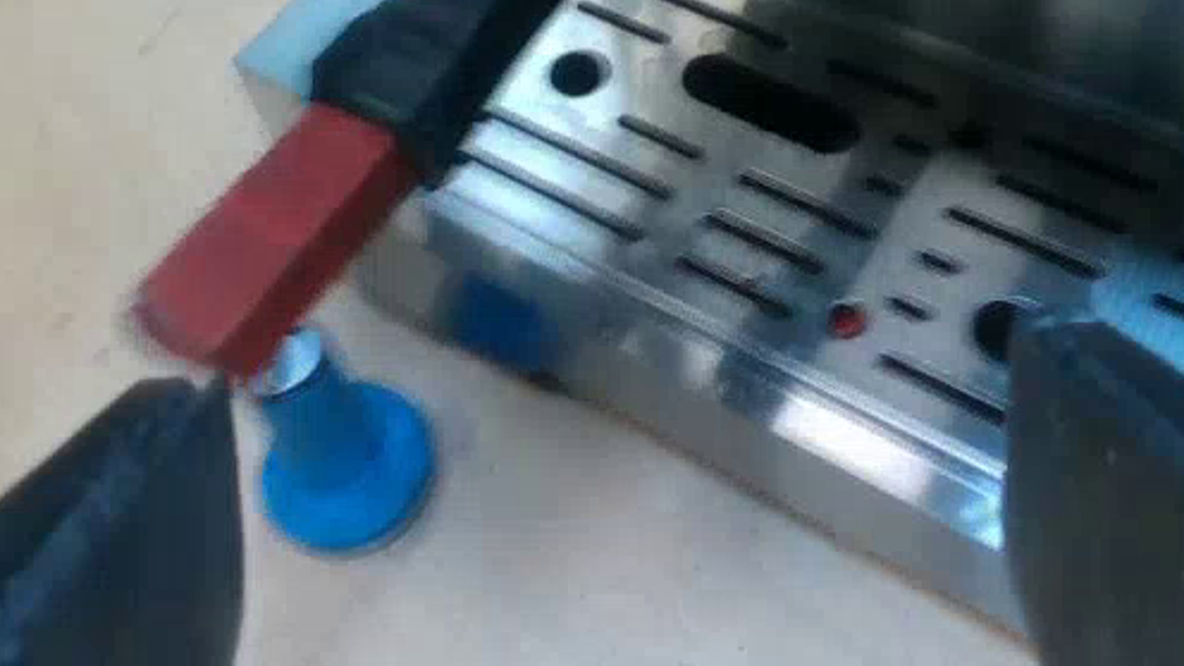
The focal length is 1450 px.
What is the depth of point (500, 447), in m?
0.426
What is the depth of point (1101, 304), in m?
0.363
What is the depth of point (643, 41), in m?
0.443
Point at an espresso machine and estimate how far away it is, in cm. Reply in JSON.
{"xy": [946, 79], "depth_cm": 41.4}
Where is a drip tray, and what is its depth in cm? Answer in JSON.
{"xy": [762, 223], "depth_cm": 39.3}
